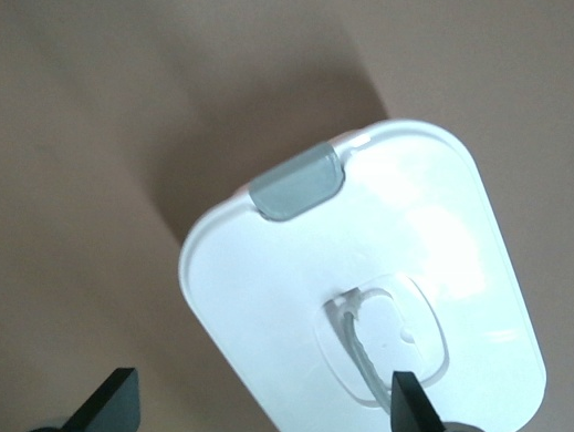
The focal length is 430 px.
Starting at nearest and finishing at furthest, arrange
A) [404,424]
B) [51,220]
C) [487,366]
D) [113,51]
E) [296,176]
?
[404,424]
[296,176]
[487,366]
[113,51]
[51,220]

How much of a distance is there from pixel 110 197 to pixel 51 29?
15.7cm

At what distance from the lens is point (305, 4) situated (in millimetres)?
391

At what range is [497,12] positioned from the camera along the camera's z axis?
40.1 centimetres

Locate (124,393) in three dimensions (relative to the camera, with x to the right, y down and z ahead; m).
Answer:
(-0.053, 0.058, 0.137)

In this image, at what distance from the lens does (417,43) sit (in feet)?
1.334

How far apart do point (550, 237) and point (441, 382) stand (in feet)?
0.778

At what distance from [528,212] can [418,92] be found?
0.182 meters

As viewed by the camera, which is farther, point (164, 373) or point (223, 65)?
point (164, 373)

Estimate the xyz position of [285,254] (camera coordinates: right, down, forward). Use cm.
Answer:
(-0.1, 2.8, 31.4)

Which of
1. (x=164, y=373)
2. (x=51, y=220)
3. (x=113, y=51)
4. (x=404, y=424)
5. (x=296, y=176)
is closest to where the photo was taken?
(x=404, y=424)

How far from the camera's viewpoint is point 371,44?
40.5cm

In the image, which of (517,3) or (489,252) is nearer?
(489,252)

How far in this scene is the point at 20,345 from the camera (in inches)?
19.40

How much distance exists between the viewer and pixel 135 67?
39.8 centimetres

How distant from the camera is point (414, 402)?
0.123 metres

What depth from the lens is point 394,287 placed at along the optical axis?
32.1 cm

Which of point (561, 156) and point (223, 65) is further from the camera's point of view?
point (561, 156)

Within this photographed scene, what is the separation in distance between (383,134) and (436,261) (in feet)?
0.329

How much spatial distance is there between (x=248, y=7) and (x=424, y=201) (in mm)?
236

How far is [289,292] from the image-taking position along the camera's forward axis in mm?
322

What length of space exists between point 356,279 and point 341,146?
0.099m

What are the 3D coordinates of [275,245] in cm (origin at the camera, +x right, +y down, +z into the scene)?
(-0.8, 2.2, 31.2)
